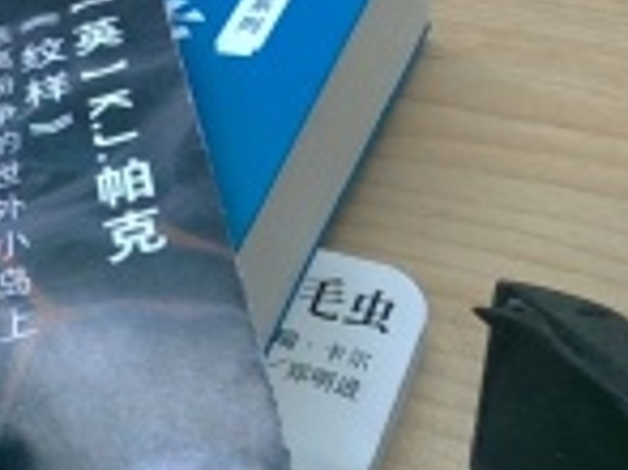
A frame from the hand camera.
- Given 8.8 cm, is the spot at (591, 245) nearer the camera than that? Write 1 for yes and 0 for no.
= 0
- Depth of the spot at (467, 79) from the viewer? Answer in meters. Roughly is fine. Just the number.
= 0.20
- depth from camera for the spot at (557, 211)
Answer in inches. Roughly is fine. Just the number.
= 7
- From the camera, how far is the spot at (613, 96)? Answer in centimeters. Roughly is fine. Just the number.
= 20
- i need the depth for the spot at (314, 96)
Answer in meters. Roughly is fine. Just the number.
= 0.14
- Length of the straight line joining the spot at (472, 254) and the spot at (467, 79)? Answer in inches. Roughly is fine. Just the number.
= 2
